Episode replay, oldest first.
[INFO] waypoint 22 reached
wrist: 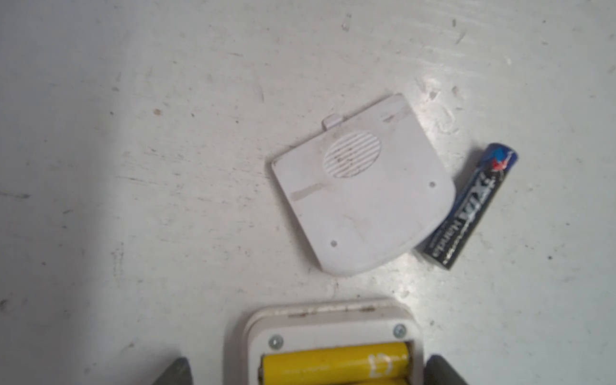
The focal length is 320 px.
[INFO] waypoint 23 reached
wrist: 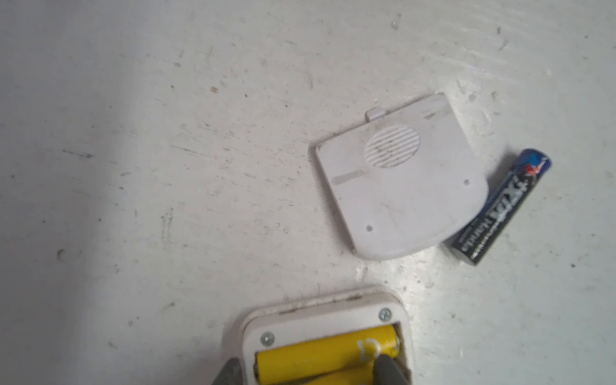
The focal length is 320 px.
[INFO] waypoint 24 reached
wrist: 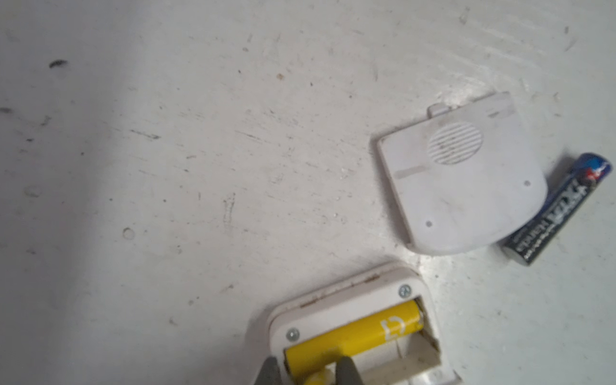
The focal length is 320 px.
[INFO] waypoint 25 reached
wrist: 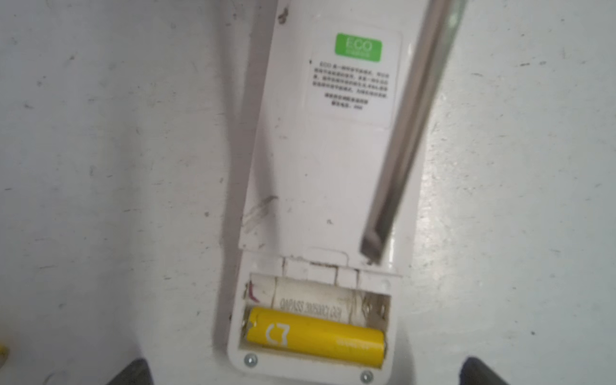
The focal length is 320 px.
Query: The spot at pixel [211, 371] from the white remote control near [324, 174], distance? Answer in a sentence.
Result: Measured in 3D, the distance from the spot at pixel [211, 371] to the white remote control near [324, 174] is 7.4 cm.
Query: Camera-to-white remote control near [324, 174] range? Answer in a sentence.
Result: The white remote control near [324, 174] lies at roughly 10.2 cm from the camera.
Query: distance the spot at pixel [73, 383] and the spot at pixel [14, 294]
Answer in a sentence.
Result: The spot at pixel [73, 383] and the spot at pixel [14, 294] are 3.4 cm apart.
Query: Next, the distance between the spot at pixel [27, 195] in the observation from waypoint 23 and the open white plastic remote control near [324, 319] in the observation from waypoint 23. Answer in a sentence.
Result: The Euclidean distance from the spot at pixel [27, 195] in the observation from waypoint 23 to the open white plastic remote control near [324, 319] in the observation from waypoint 23 measures 9.5 cm.
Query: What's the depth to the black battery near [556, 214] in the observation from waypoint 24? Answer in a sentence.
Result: The depth at the black battery near [556, 214] in the observation from waypoint 24 is 10.8 cm.
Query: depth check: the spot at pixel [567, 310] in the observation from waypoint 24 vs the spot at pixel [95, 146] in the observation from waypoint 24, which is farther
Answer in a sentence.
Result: Of the spot at pixel [567, 310] in the observation from waypoint 24 and the spot at pixel [95, 146] in the observation from waypoint 24, the more remote from the camera is the spot at pixel [567, 310] in the observation from waypoint 24.
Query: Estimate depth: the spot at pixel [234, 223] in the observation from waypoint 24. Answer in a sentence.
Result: Judging by eye, the spot at pixel [234, 223] in the observation from waypoint 24 is 10.3 cm from the camera.
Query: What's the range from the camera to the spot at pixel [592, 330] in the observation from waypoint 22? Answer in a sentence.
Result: The z-distance from the camera to the spot at pixel [592, 330] in the observation from waypoint 22 is 11.9 cm.
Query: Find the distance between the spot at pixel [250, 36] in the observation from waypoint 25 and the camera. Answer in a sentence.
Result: The estimated depth of the spot at pixel [250, 36] in the observation from waypoint 25 from the camera is 11.7 cm.
